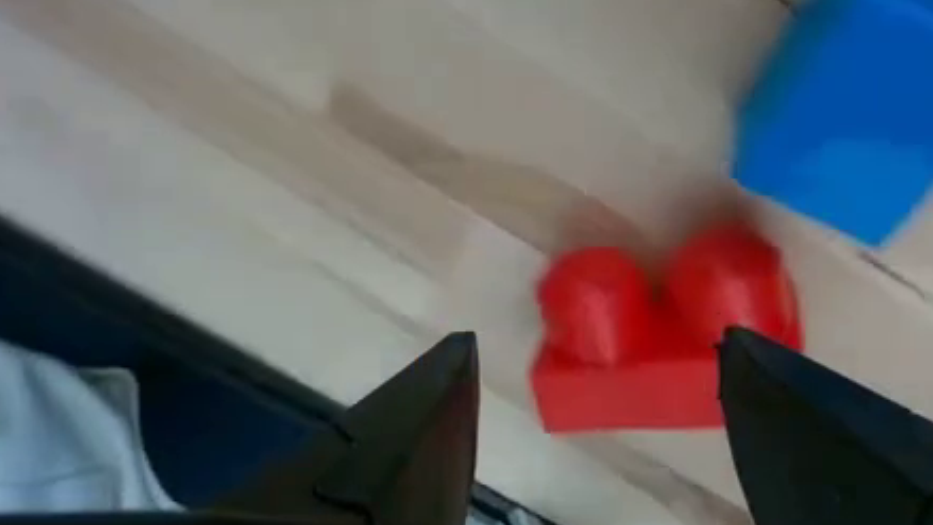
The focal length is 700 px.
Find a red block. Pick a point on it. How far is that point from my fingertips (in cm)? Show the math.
Where the fingertips would meet: at (615, 370), depth ≈ 10.9 cm
Red block: at (623, 370), depth ≈ 15.7 cm
Forward = object depth - fingertip depth = 15.7 - 10.9 = 4.8 cm
Right of the fingertips ≈ 0.7 cm
Down from the fingertips ≈ 0.8 cm
Straight-line distance = sqrt(forward^2 + right^2 + down^2) = sqrt(4.8^2 + 0.7^2 + 0.8^2) = 4.9 cm
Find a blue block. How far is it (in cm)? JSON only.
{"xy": [887, 83], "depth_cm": 10.8}
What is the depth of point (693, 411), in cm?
15.7
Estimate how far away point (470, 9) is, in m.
0.15
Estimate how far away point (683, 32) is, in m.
0.14
